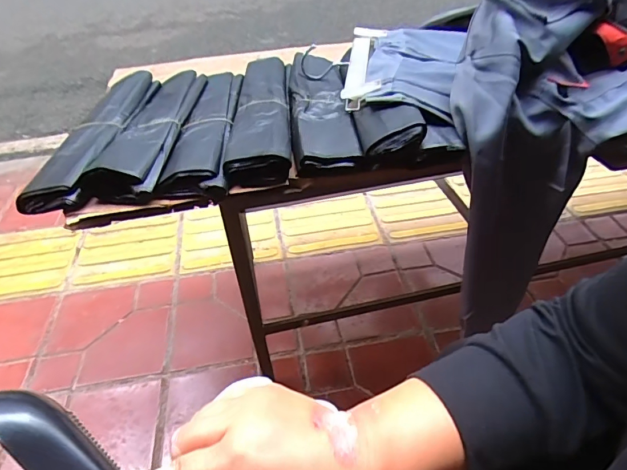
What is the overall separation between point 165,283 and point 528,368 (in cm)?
100.1

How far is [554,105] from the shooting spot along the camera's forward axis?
54.7 centimetres

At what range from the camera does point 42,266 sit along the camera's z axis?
118.3cm

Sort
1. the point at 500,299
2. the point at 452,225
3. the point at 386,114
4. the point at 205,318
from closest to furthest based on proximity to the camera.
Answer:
the point at 386,114 → the point at 500,299 → the point at 205,318 → the point at 452,225

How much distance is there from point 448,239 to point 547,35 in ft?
2.542

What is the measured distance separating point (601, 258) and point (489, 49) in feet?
2.041

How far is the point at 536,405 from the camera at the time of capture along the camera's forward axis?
291 mm

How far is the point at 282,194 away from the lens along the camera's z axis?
1.818 feet

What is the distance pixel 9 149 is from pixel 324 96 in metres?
1.854

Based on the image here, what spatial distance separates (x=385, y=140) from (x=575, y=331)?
0.300 meters

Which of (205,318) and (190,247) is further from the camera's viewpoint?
(190,247)

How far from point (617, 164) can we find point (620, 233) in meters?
0.919

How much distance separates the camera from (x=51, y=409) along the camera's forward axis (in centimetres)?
24.2

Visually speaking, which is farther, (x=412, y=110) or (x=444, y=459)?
(x=412, y=110)

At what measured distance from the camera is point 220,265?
114.6cm

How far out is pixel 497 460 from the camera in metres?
0.284

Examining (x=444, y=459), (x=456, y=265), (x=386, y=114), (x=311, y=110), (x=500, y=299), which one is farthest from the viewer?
(x=456, y=265)

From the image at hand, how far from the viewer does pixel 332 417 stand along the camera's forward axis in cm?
27.8

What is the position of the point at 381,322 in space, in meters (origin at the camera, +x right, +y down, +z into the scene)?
(0.167, 0.215, 1.007)

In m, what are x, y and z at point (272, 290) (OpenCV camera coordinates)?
(-0.116, 0.159, 1.178)

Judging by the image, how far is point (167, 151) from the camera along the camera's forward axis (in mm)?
563

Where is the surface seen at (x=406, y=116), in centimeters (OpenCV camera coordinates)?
(11.8, -15.1, 52.2)

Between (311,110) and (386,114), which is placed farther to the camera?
(311,110)
